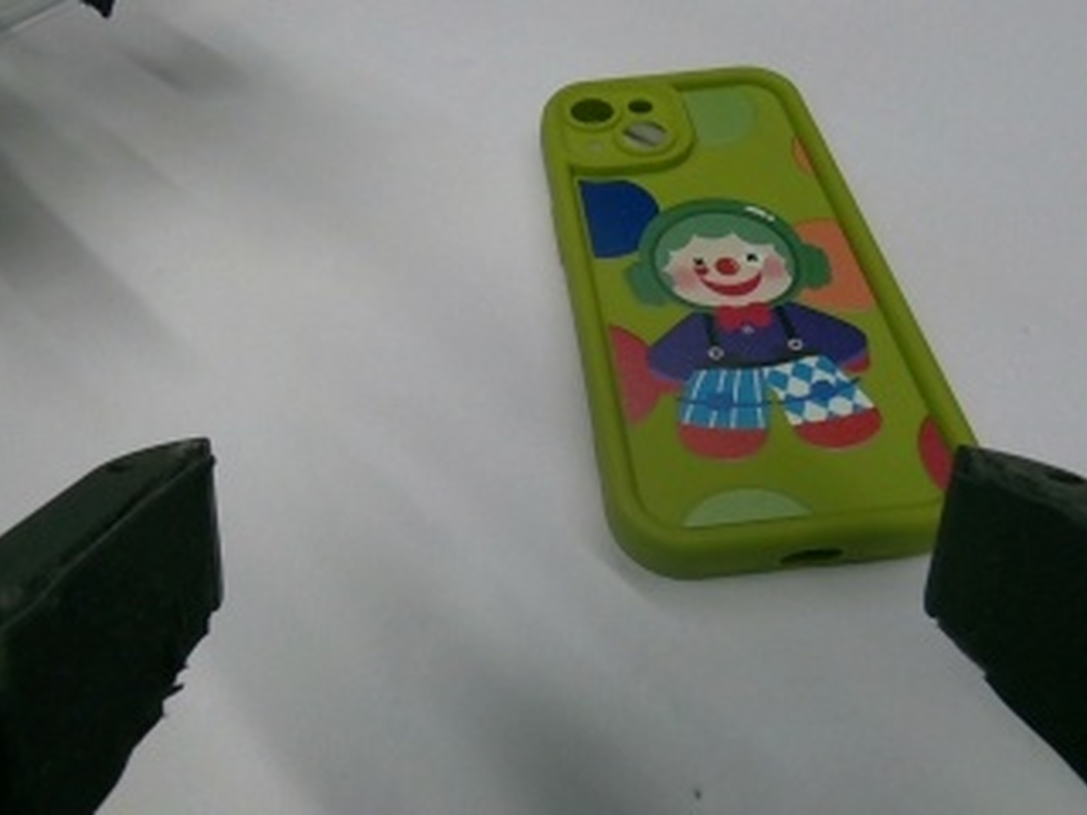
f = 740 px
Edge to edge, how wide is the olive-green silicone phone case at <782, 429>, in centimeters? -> The width of the olive-green silicone phone case at <782, 429> is 7.5 cm.
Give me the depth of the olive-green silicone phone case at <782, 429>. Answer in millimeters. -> In this image, the depth of the olive-green silicone phone case at <782, 429> is roughly 153 mm.
